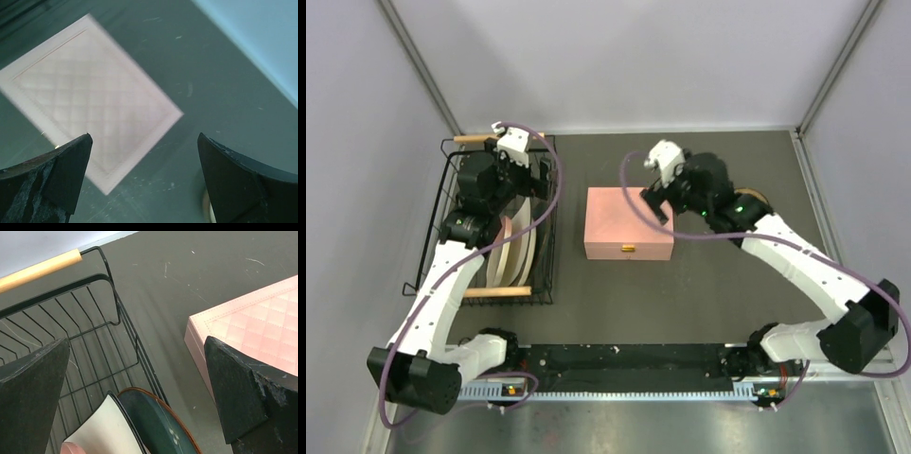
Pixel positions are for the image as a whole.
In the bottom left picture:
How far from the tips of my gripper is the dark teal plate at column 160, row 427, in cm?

Around 14.8 centimetres.

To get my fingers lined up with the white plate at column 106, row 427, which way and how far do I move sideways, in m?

Left: 0.032 metres.

